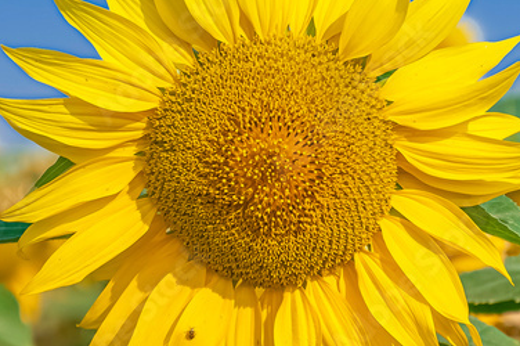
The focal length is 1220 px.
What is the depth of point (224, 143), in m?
0.482
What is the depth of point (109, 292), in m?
0.495
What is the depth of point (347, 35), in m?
0.475
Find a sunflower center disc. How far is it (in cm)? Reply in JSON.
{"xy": [271, 161], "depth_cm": 47.6}
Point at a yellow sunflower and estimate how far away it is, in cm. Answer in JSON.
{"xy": [268, 157], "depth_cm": 47.7}
